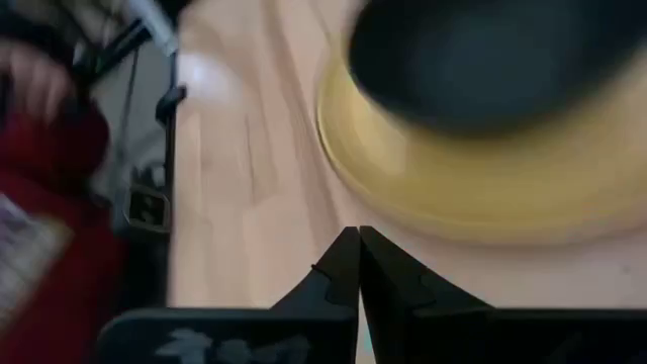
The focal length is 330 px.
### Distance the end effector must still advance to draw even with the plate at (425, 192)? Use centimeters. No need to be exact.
About 9 cm.

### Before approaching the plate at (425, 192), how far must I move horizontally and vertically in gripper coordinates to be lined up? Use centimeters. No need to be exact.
Shift 5 cm right and 2 cm down.

